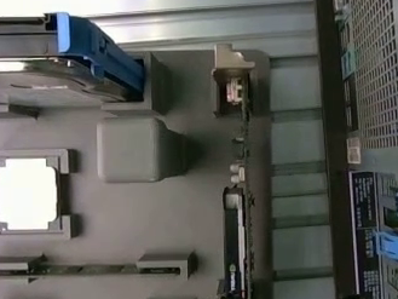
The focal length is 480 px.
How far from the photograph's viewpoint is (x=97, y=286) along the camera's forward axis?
1.181ft

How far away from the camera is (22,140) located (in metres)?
0.37

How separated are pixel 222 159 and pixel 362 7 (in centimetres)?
14.5

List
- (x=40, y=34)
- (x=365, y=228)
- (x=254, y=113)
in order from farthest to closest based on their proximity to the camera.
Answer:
1. (x=254, y=113)
2. (x=365, y=228)
3. (x=40, y=34)

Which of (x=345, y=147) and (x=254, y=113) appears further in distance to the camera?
(x=254, y=113)

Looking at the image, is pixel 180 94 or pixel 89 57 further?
pixel 180 94

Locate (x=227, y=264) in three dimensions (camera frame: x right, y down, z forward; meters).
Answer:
(0.016, 0.067, 0.276)

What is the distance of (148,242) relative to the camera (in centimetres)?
35.6

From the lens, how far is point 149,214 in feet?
1.17

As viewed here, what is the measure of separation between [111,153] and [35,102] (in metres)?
0.14

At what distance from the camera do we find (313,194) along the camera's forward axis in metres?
0.35

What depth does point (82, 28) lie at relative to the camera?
0.682ft

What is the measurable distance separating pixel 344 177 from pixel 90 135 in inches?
7.37

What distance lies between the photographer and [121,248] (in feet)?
1.18

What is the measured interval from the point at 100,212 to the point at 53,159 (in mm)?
50

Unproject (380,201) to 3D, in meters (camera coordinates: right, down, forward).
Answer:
(0.128, 0.036, 0.321)

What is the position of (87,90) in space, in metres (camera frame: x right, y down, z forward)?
(-0.059, -0.032, 0.268)

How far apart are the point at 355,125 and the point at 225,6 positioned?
134mm

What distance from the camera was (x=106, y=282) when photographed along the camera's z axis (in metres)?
0.36

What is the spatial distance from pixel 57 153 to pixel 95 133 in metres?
0.03

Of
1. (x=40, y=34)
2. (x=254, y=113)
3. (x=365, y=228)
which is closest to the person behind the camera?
(x=40, y=34)

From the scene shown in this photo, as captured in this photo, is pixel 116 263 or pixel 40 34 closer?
pixel 40 34

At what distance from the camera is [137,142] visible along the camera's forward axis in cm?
21.6
